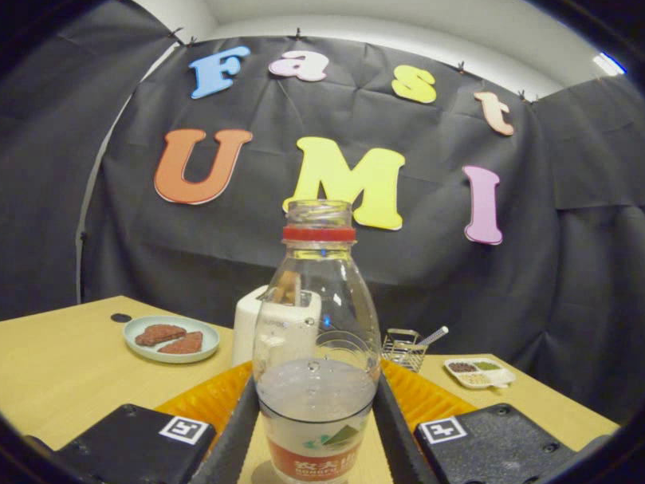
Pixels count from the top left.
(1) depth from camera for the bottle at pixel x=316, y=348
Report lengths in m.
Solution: 0.091
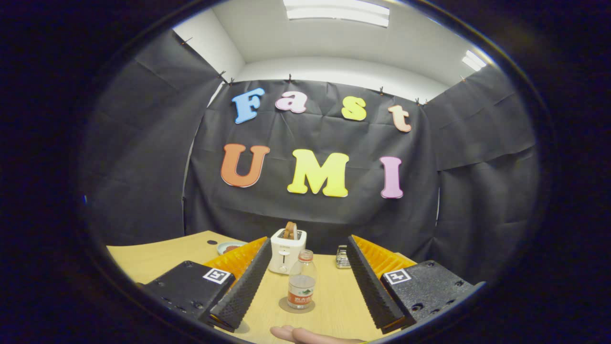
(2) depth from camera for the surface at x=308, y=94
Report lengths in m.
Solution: 1.069
